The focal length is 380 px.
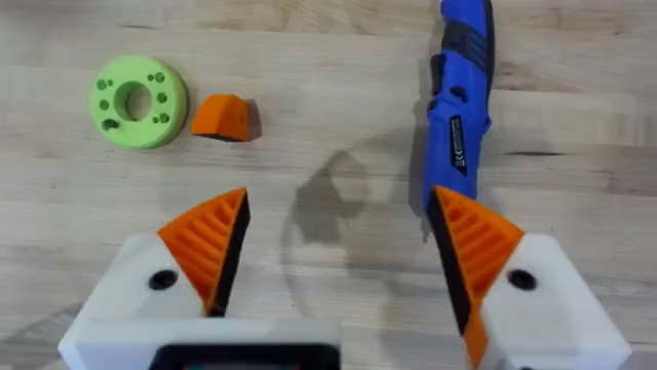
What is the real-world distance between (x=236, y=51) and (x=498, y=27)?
0.826ft

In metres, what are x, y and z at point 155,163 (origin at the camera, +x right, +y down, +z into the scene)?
(-0.179, -0.016, 0.378)

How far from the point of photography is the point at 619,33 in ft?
1.142

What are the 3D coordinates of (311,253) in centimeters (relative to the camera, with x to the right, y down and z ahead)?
(-2.1, 7.3, 37.2)

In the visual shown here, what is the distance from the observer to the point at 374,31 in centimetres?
36.1

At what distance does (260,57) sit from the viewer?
0.368 metres

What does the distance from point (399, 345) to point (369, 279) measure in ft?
0.239

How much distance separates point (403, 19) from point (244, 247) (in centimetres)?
27.1

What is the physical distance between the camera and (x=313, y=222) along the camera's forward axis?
0.371m

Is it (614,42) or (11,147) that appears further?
(11,147)

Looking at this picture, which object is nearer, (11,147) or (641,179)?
(641,179)

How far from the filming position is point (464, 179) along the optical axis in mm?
317

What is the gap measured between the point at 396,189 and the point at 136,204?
0.263 meters

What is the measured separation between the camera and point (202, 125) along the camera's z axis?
0.952ft

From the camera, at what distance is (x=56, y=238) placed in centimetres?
38.8

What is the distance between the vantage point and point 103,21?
1.235ft

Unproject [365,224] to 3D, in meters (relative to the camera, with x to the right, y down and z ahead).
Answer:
(0.032, 0.044, 0.368)

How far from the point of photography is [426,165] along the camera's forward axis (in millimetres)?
331

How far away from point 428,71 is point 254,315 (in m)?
0.295

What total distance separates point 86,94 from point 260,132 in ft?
0.599
